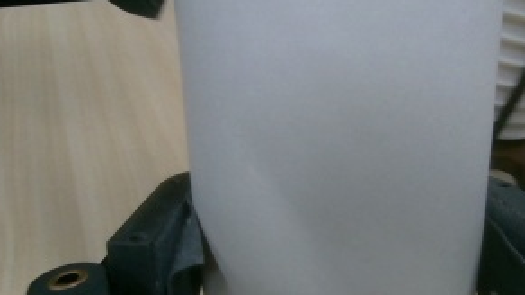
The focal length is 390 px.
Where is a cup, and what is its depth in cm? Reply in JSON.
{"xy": [338, 134], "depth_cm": 5.9}
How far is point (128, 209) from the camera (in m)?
0.194
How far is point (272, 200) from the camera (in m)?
0.064
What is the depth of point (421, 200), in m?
0.064
